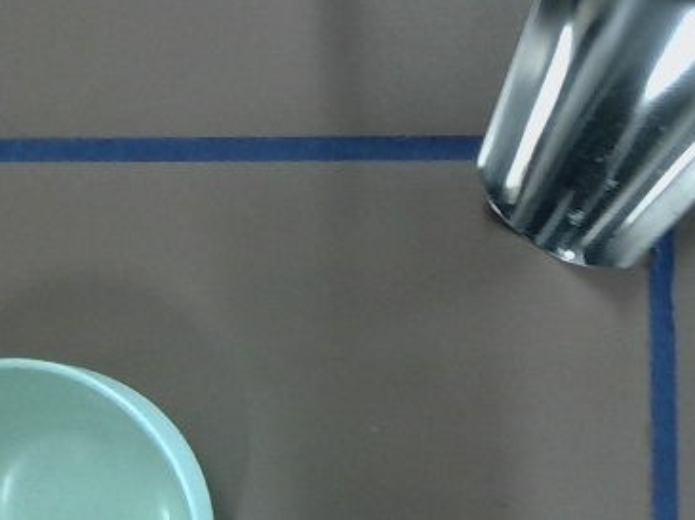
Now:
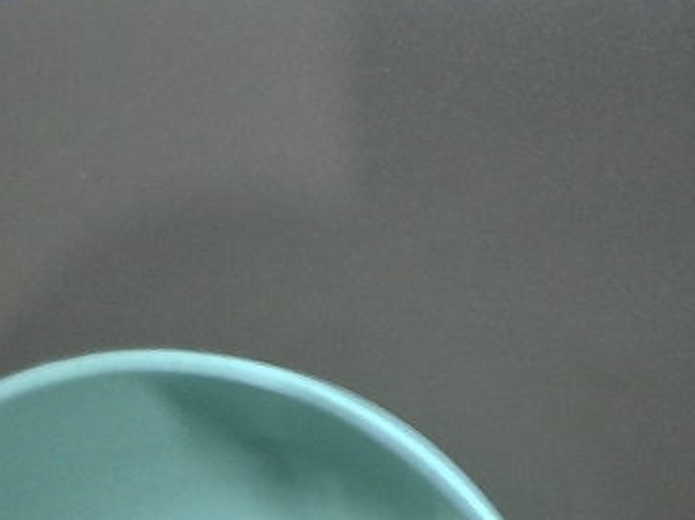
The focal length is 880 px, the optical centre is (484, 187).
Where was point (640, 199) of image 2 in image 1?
[289, 281]
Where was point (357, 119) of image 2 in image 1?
[145, 235]
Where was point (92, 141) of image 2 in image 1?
[5, 244]
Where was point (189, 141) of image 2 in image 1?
[57, 245]
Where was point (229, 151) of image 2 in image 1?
[77, 251]
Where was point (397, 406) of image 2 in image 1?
[161, 389]
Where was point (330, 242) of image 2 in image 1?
[129, 301]
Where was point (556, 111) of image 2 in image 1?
[248, 233]
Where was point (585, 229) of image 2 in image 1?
[260, 296]
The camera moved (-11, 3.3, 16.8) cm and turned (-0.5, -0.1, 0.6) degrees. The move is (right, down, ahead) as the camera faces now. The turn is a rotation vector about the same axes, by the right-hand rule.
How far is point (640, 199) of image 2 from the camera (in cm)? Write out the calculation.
Same point in image 1: (289, 281)
Lens distortion: small
With the camera's turn undone = (289, 281) rotated by (0.5, 0.1, -0.6) degrees = (292, 275)
Shift in x = 292 − 640 = -348 px
Pixels from centre = 292 − 484 = -192 px
Depth = (focal length × move right − pixels from centre × move ahead) ÷ shift = (880 × (-11) − (-192) × 16.8) ÷ (-348) = (-9680 − (-3225.6)) ÷ (-348) = -6454.4 ÷ (-348) = 18.5 cm
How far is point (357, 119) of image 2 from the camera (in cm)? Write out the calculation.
Same point in image 1: (145, 235)
Lens distortion: small
With the camera's turn undone = (145, 235) rotated by (0.5, 0.1, -0.6) degrees = (147, 231)
Shift in x = 147 − 357 = -210 px
Pixels from centre = 147 − 484 = -337 px
Depth = (focal length × move right − pixels from centre × move ahead) ÷ shift = (880 × (-11) − (-337) × 16.8) ÷ (-210) = (-9680 − (-5661.6)) ÷ (-210) = -4018.4 ÷ (-210) = 19.1 cm
